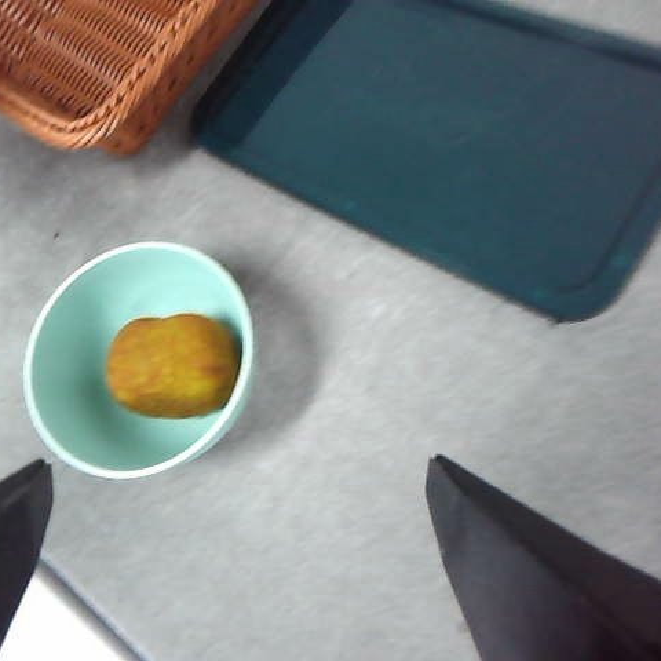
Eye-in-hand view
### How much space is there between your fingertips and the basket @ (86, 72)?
From the fingertips, the distance to the basket @ (86, 72) comes to 39.4 cm.

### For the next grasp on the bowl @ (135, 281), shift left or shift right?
The bowl @ (135, 281) is positioned to the gripper's left.

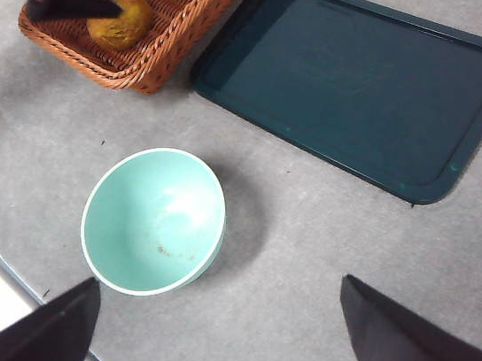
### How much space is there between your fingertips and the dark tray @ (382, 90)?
From the fingertips, the distance to the dark tray @ (382, 90) comes to 30.1 cm.

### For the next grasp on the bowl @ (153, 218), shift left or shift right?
The bowl @ (153, 218) is positioned to the gripper's left.

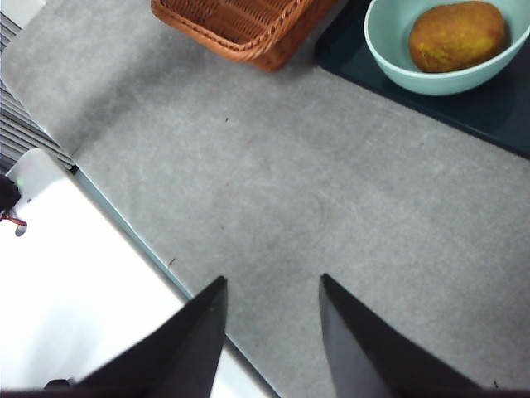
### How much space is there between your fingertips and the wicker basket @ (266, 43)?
From the fingertips, the distance to the wicker basket @ (266, 43) comes to 26.7 cm.

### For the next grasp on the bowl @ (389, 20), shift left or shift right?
The bowl @ (389, 20) is positioned to the gripper's right.

